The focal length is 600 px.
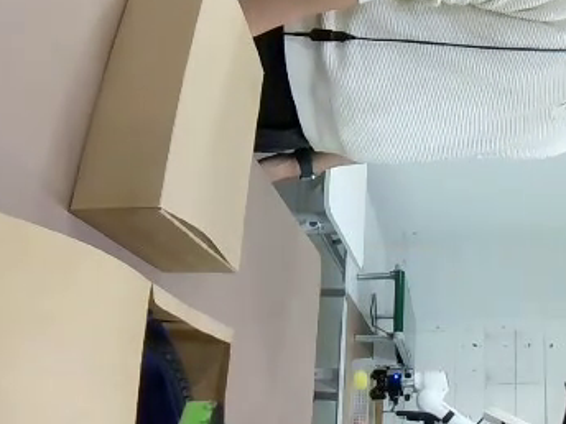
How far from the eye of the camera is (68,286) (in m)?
0.338

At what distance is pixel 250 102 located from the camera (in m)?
0.616

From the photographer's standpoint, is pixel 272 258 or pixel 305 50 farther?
pixel 272 258

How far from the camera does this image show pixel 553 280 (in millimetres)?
4084

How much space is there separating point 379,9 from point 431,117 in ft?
0.592

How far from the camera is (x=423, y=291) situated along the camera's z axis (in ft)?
13.923

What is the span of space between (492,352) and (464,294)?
477 mm

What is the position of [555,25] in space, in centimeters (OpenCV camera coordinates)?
(37.4, -27.0, 75.2)

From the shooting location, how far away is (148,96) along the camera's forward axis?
0.479m

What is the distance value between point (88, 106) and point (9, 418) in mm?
287

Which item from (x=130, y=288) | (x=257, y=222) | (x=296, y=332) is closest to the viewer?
(x=130, y=288)

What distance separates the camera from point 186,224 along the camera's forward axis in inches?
19.07

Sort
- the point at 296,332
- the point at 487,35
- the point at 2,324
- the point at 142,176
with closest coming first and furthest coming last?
the point at 2,324, the point at 142,176, the point at 487,35, the point at 296,332

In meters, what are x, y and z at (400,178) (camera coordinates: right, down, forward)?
(0.784, -0.231, 3.950)

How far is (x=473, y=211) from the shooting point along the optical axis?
4140 mm

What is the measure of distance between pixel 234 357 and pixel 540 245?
3.976m

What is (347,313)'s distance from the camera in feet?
7.115

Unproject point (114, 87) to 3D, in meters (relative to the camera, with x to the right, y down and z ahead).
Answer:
(-0.146, -0.107, 0.495)

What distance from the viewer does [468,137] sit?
34.66 inches

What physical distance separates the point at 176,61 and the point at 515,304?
4071 mm

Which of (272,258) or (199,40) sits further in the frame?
(272,258)

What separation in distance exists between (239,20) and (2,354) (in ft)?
1.322
